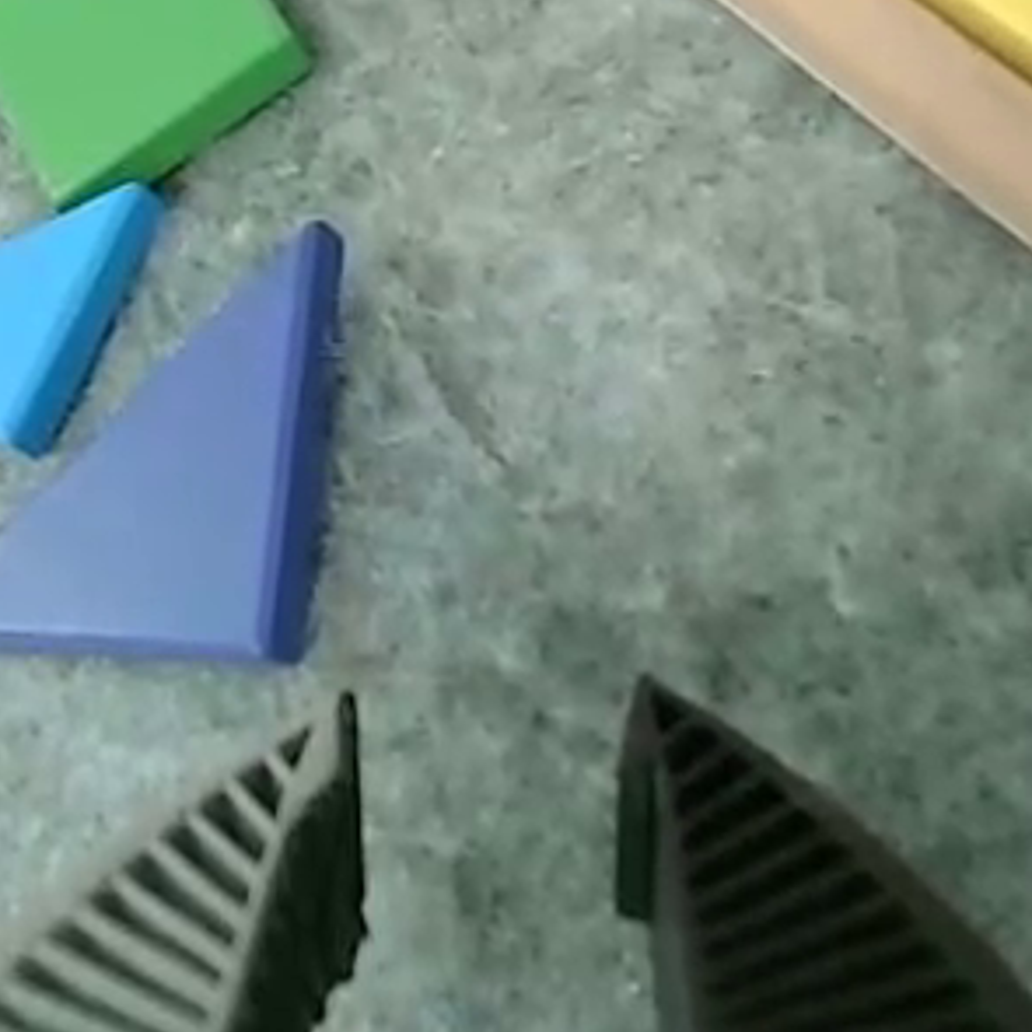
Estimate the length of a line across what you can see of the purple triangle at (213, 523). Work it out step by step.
Real size ~ 3.1 cm
Endpoints: (106, 420), (310, 617)
Apparent size = sqrt((310 - 106)**2 + (617 - 420)**2) = 284 px
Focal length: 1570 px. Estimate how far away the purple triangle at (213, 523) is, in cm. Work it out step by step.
Distance = focal length * real size / apparent size = 1570 * 3.1 / 284 = 17.1 cm
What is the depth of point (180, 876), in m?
0.103
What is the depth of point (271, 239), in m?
0.176
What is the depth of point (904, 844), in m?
0.139
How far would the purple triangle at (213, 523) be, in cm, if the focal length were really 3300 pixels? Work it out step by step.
Distance = focal length * real size / apparent size = 3300 * 3.1 / 284 = 36.0 cm
